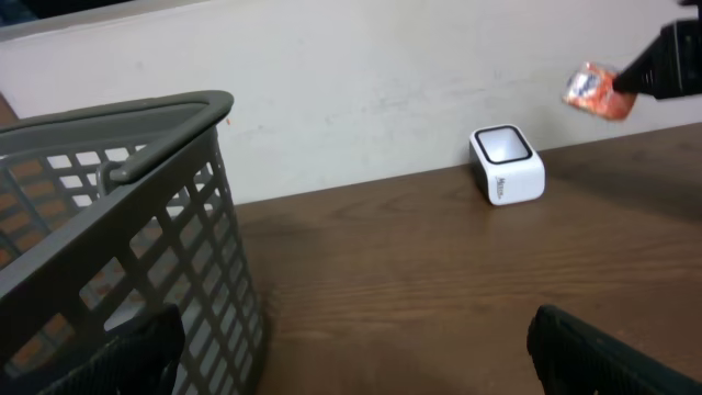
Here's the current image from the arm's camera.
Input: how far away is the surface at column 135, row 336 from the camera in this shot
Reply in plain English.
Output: Estimated at 7.4 cm.
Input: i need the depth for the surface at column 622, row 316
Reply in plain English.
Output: 36.2 cm or so.
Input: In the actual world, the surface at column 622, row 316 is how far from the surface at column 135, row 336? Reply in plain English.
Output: I'd say 44.3 cm.
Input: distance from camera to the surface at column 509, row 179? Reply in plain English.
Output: Close to 53.6 cm.
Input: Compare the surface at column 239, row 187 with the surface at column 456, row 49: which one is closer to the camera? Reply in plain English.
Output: The surface at column 456, row 49 is nearer the lens.
